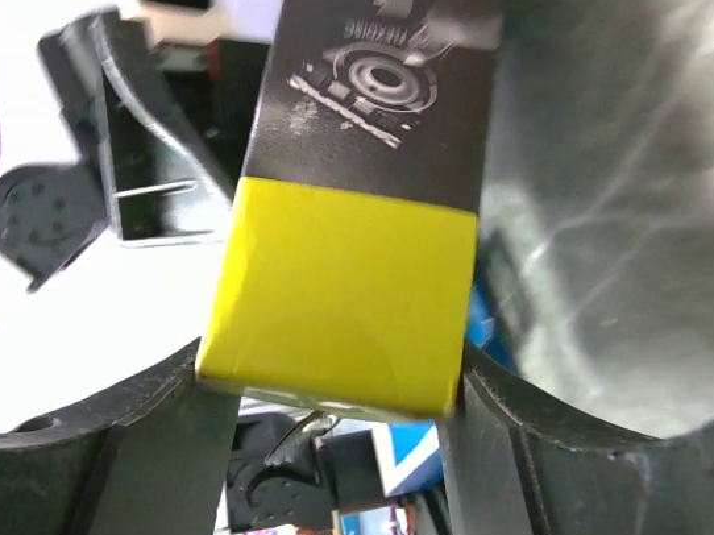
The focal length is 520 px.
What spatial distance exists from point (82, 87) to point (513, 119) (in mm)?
250

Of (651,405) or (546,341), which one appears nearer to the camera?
(651,405)

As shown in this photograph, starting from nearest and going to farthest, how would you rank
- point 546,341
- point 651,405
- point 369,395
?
point 369,395
point 651,405
point 546,341

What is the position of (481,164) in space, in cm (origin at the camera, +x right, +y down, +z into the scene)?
(2.9, -2.4, 11.9)

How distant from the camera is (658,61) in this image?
139 millimetres

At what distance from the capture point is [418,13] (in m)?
0.129

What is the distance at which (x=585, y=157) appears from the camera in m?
0.174

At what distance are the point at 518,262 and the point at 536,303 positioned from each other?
21mm

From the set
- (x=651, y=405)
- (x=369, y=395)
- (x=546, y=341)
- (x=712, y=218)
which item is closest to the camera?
(x=369, y=395)

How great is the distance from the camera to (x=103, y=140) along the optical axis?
225 mm

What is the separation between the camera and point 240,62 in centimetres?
26.0

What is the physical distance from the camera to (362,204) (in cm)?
11.6

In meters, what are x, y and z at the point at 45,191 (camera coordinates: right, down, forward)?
(-0.180, -0.044, 0.295)

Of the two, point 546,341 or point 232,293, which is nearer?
point 232,293

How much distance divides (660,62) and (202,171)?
0.485 feet

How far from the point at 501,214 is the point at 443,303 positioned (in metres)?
0.137

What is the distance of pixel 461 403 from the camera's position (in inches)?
3.37

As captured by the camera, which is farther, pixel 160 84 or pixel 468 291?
pixel 160 84

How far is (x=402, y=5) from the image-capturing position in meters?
0.129

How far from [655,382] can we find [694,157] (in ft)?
0.220

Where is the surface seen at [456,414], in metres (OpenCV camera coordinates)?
(0.016, 0.023, 0.081)

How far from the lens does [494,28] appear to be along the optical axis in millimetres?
129

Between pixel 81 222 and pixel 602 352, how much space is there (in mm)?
284
